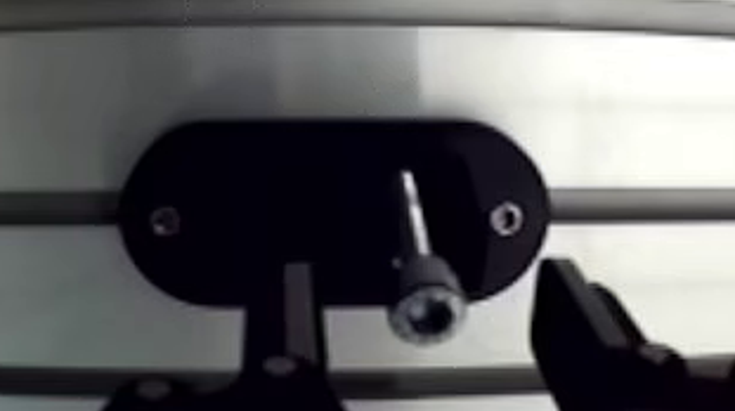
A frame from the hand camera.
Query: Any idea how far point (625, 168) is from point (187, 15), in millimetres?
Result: 117 millimetres
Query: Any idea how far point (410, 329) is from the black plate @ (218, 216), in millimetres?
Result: 60 millimetres
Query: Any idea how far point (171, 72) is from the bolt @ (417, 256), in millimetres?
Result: 76 millimetres
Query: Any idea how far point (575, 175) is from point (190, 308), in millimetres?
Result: 105 millimetres
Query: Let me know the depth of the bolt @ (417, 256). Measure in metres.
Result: 0.186 metres
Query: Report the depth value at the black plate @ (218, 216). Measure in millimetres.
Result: 213 millimetres
